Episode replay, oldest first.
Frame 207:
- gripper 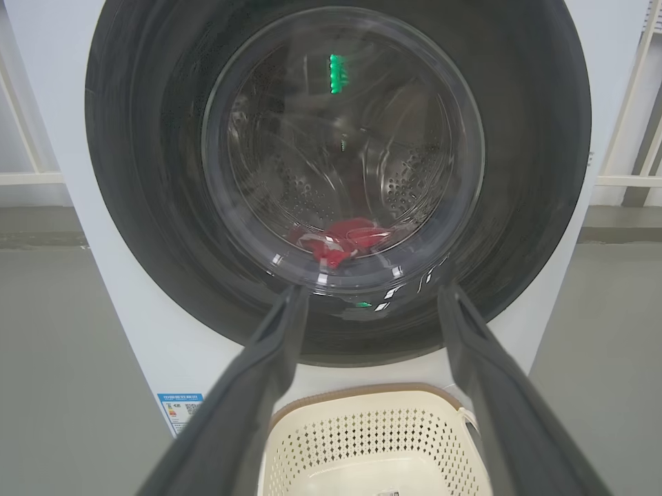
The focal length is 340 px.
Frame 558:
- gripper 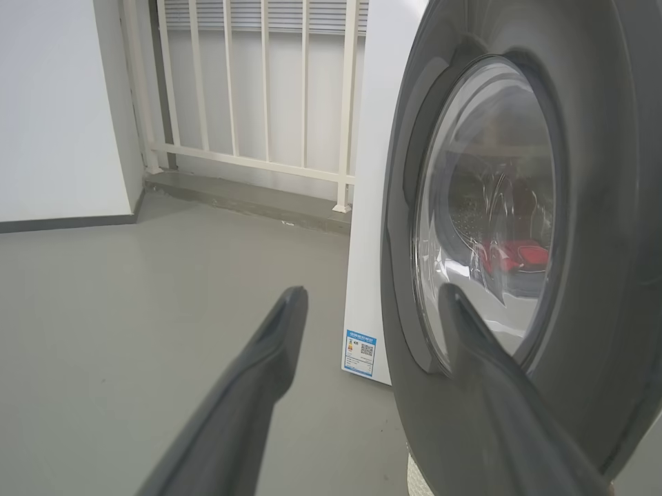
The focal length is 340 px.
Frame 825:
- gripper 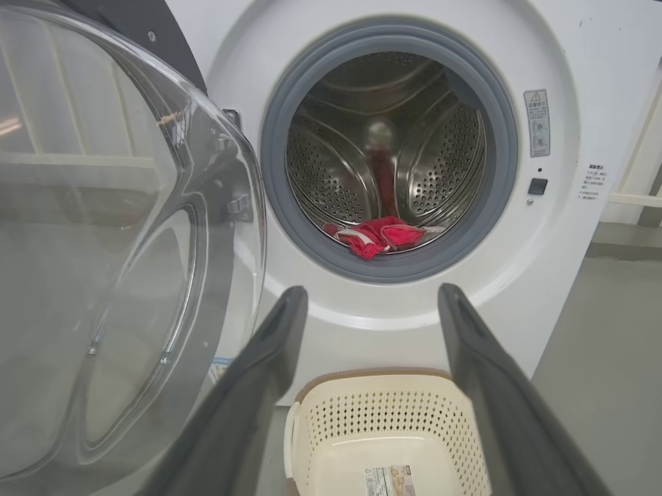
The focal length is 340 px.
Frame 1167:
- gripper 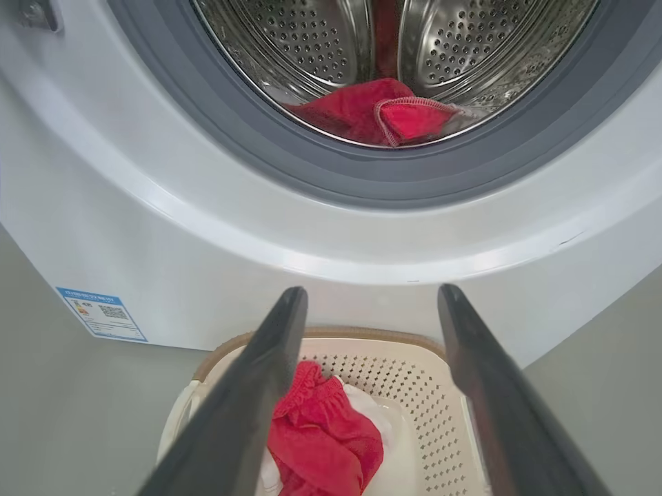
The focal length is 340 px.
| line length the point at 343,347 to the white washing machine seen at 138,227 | 245 millimeters |
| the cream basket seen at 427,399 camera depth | 422 millimeters |
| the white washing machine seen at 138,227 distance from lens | 307 millimeters |
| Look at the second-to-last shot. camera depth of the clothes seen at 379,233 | 593 millimeters |
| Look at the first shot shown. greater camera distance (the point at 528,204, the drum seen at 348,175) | the drum seen at 348,175 |
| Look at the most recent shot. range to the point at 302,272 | 332 millimeters |
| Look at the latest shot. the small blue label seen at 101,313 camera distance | 422 millimeters |
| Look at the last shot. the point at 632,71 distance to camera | 188 millimeters |
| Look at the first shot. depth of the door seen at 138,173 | 361 millimeters |
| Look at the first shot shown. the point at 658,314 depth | 837 millimeters |
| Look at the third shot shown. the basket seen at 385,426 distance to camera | 603 millimeters |
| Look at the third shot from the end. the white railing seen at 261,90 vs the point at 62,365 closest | the point at 62,365 |
